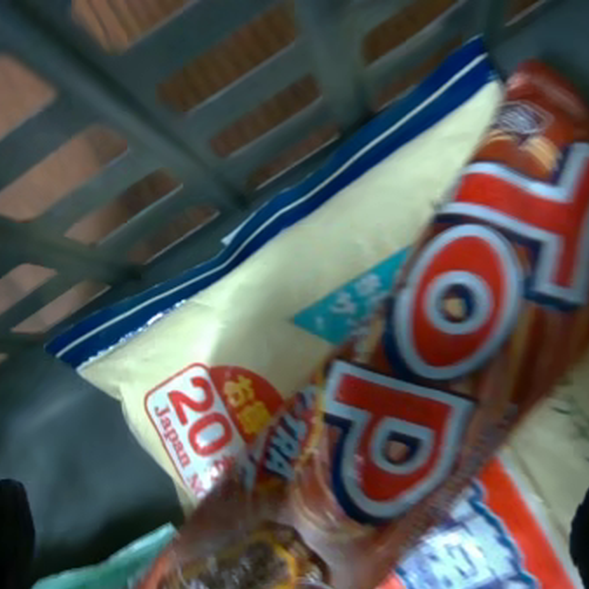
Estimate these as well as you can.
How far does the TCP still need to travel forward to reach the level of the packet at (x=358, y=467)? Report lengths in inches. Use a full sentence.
Counting only the direction the gripper points, the packet at (x=358, y=467) is ahead of the jaw tips by 0.9 in.
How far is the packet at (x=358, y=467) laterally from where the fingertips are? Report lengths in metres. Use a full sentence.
The off-center distance of the packet at (x=358, y=467) from the gripper centerline is 0.013 m right.
